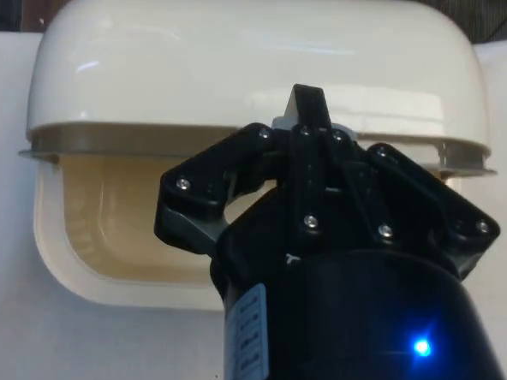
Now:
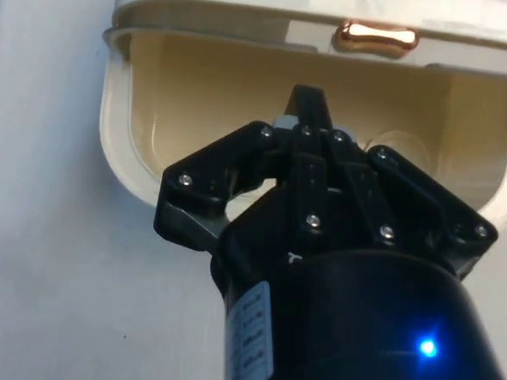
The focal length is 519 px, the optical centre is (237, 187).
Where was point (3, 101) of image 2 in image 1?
out of view
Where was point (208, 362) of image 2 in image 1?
out of view
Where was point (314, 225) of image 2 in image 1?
moved
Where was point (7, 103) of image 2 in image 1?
out of view
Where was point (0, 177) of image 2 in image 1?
out of view
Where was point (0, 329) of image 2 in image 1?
out of view
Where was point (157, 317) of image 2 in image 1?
out of view
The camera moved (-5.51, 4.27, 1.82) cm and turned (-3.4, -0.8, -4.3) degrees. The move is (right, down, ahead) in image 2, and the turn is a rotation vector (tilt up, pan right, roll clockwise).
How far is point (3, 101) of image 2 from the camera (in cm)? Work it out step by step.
Same point in image 1: out of view, so can't triangulate
Depth: about 55.6 cm
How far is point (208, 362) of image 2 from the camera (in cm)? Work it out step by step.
Same point in image 1: out of view, so can't triangulate
Depth: about 55.0 cm
